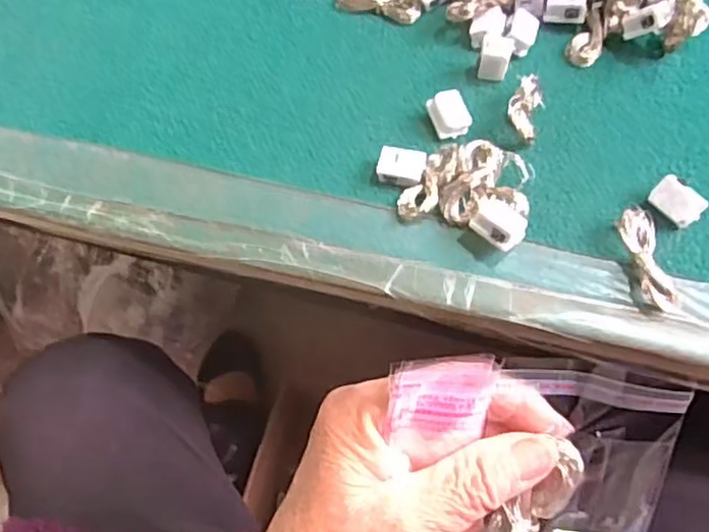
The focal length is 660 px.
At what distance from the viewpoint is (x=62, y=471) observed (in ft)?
1.448

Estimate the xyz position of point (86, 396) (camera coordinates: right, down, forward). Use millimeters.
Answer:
(-188, 92, 459)

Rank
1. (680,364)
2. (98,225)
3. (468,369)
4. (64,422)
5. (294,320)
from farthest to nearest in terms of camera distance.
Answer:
(294,320) → (64,422) → (98,225) → (680,364) → (468,369)

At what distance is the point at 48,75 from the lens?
0.462 m

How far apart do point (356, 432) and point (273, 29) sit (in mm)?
340

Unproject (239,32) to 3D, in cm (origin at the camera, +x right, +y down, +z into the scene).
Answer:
(-8.2, -16.8, 47.2)

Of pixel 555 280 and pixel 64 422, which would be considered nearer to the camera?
pixel 555 280

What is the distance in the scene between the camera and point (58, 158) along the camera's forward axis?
43.1 centimetres

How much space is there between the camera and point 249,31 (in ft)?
1.551

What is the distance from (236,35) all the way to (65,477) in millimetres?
328

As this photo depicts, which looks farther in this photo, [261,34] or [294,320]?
[294,320]

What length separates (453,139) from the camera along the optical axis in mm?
420

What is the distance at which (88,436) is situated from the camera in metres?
0.450

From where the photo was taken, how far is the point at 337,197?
0.408 meters

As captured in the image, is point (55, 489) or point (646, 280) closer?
point (646, 280)

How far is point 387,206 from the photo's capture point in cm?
40.3

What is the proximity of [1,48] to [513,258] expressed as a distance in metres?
0.391

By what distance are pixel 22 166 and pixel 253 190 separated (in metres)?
0.155

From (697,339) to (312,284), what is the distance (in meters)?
0.214

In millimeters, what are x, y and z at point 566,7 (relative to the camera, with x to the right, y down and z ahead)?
(144, -175, 452)

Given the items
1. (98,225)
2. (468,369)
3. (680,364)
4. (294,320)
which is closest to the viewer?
(468,369)

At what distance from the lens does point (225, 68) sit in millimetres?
459

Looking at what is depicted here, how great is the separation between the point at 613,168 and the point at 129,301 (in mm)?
613
